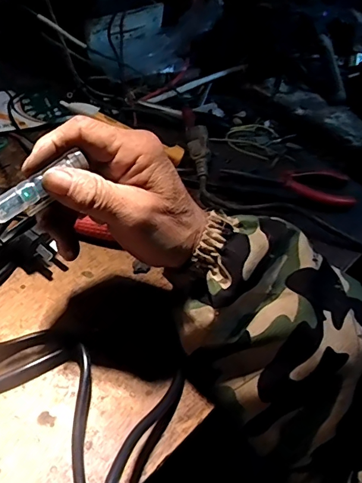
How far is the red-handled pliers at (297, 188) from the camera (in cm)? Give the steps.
Edge pixels: (220, 169), (356, 199)
Physical span parallel to the image plane: about 15.3 cm
Span in the image = sqrt((356 - 220)^2 + (199 - 169)^2) = 139 px
Focal length: about 440 px
Distance = focal length * physical span / span in the image = 440 * 15.3 / 139 = 48.4 cm
